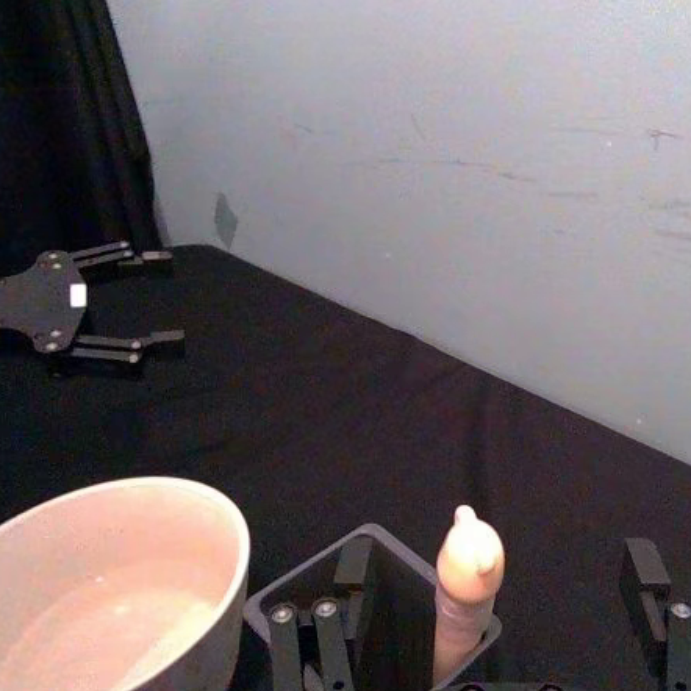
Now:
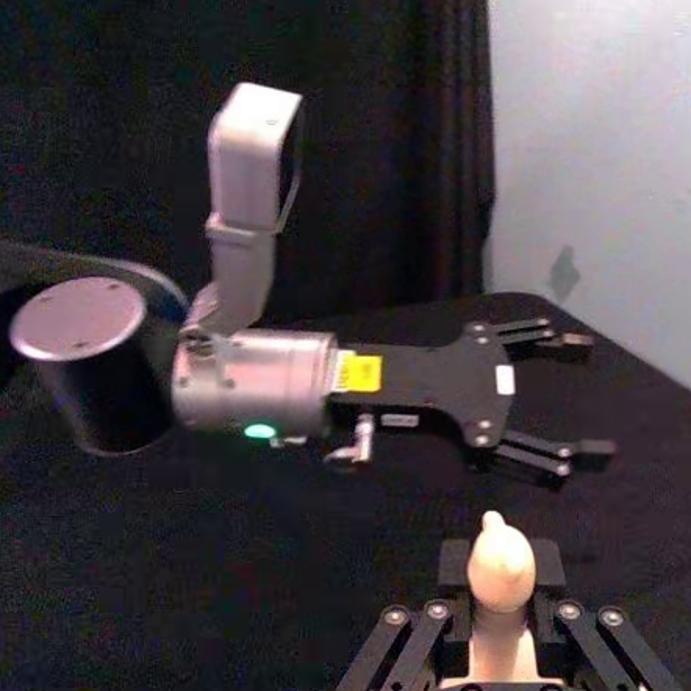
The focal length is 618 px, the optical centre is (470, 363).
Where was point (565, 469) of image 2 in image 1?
[136, 357]
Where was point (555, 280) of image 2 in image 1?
[220, 229]
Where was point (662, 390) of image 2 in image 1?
[310, 305]
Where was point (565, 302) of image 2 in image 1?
[231, 248]
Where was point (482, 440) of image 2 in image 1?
[52, 346]
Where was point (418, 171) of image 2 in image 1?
[53, 130]
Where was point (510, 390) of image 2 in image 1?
[82, 302]
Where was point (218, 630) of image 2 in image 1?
out of view
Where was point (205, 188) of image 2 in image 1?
out of view
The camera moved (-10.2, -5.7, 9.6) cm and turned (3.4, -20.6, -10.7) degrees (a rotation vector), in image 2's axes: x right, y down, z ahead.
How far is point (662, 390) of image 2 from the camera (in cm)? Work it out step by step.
Match in image 1: (310, 305)
Lens distortion: small
With the camera's turn undone = (310, 305) rotated by (-3.4, 20.6, 10.7) degrees = (545, 336)
Shift in x = 545 − 662 = -117 px
Pixels from centre = 545 − 470 = 75 px
Depth = (focal length × move right − pixels from centre × move ahead) ÷ shift = (618 × (-10.2) − 75 × 9.6) ÷ (-117) = (-6303.6 − 720) ÷ (-117) = -7023.6 ÷ (-117) = 60.0 cm
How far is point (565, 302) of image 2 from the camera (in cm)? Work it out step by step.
Match in image 1: (231, 248)
Lens distortion: small
With the camera's turn undone = (231, 248) rotated by (-3.4, 20.6, 10.7) degrees = (484, 272)
Shift in x = 484 − 565 = -81 px
Pixels from centre = 484 − 470 = 14 px
Depth = (focal length × move right − pixels from centre × move ahead) ÷ shift = (618 × (-10.2) − 14 × 9.6) ÷ (-81) = (-6303.6 − 134.4) ÷ (-81) = -6438 ÷ (-81) = 79.5 cm
